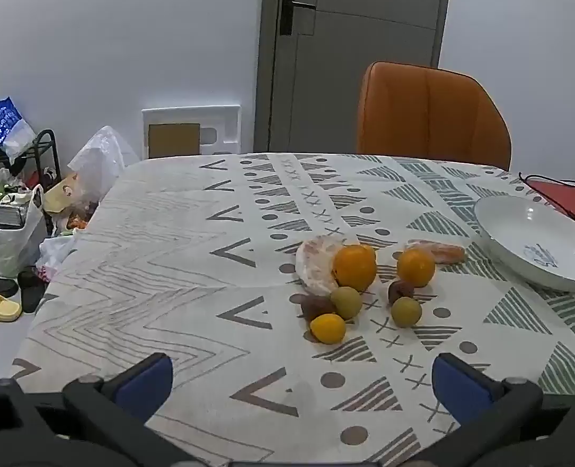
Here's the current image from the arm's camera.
Question: Out of the surface at x=239, y=60 and the orange chair at x=431, y=116, which is closer in?
a: the orange chair at x=431, y=116 b: the surface at x=239, y=60
Answer: a: the orange chair at x=431, y=116

Question: Which of the surface at x=50, y=102 or the white plate at x=568, y=232 is the shorter distance from the camera?
a: the surface at x=50, y=102 b: the white plate at x=568, y=232
Answer: b: the white plate at x=568, y=232

Question: Depth estimate for the bench at x=182, y=259, please.
a: 0.67 metres b: 0.12 metres c: 0.38 metres d: 0.21 metres
Answer: c: 0.38 metres

Question: What's the z-distance of the surface at x=378, y=2 from the camera?
a: 1.59 metres b: 0.81 metres c: 3.13 metres d: 6.16 metres
Answer: a: 1.59 metres

Question: What is the depth value of the surface at x=347, y=118?
a: 1.86 metres b: 1.06 metres
Answer: a: 1.86 metres

Question: Give the depth of the surface at x=339, y=38 relative to the camera.
a: 6.56 metres b: 2.63 metres c: 4.15 metres d: 1.66 metres
Answer: d: 1.66 metres

Question: Tell me if the surface at x=503, y=304 is farther away than the surface at x=484, y=80.
a: Yes b: No
Answer: b: No

